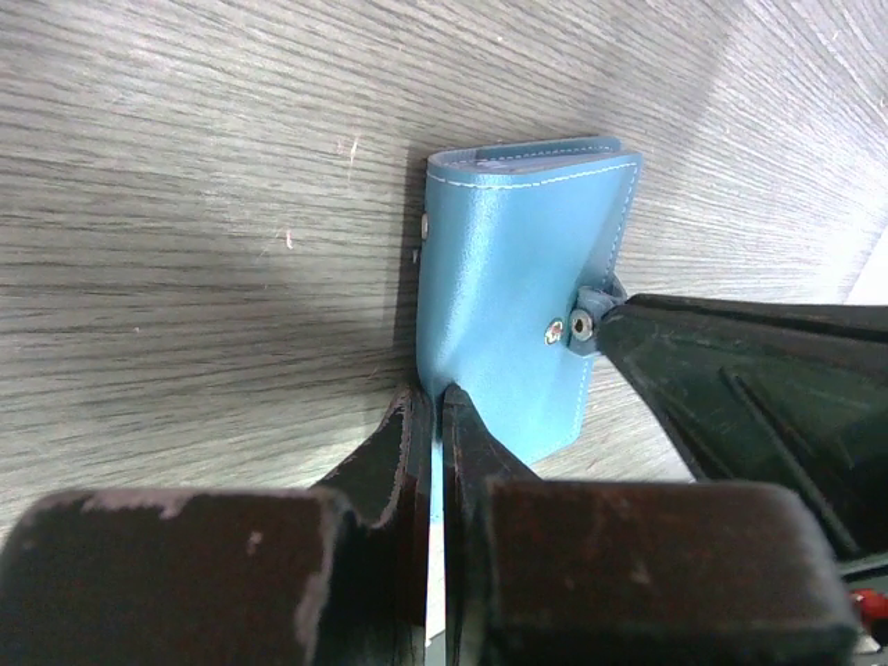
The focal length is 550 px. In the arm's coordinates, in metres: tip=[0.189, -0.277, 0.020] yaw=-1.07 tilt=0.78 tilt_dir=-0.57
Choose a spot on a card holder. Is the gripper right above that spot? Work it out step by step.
Card holder: pixel (525, 218)
Going straight down, the gripper lands at: (410, 386)
Offset right in the image ~ 0.020 m
Offset up in the image ~ 0.051 m
Image right, in the arm's axes = (cos(yaw), sin(yaw)) = (cos(-1.07), sin(-1.07)) = (0.480, -0.877)
Image up, in the arm's axes = (-sin(yaw), cos(yaw)) = (0.877, 0.480)
Move = offset right * image right + offset up * image up = 0.020 * (0.480, -0.877) + 0.051 * (0.877, 0.480) = (0.054, 0.007) m
Target = tip + move = (0.189, -0.277) + (0.054, 0.007) = (0.243, -0.270) m
Distance to move = sqrt(0.054**2 + 0.007**2) = 0.054 m
Lined up (within 0.02 m)? 0.054 >= 0.02, so no
